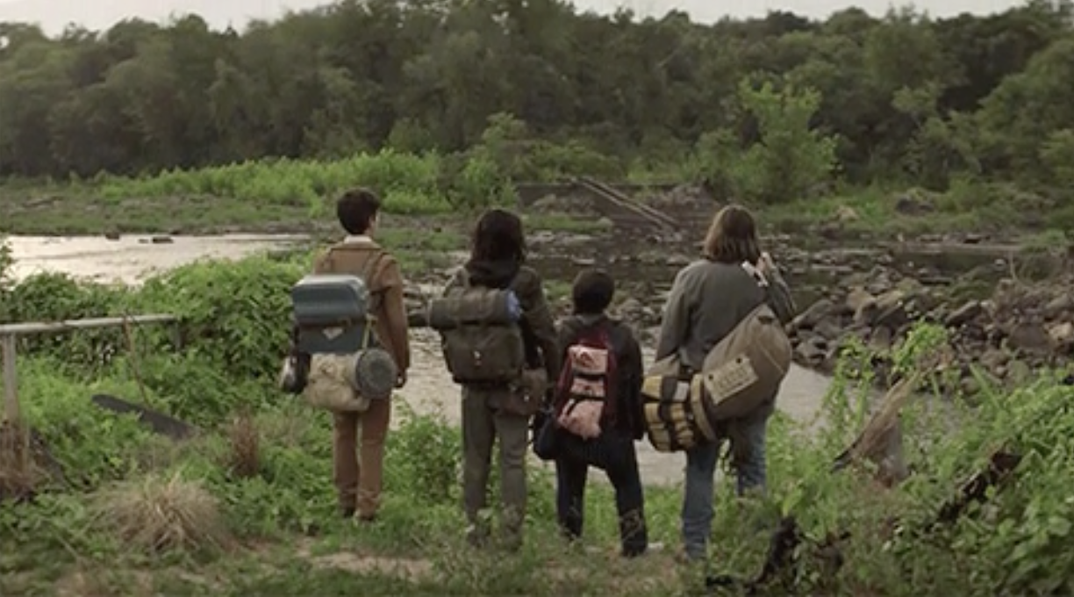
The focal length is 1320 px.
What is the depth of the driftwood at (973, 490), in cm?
436.7
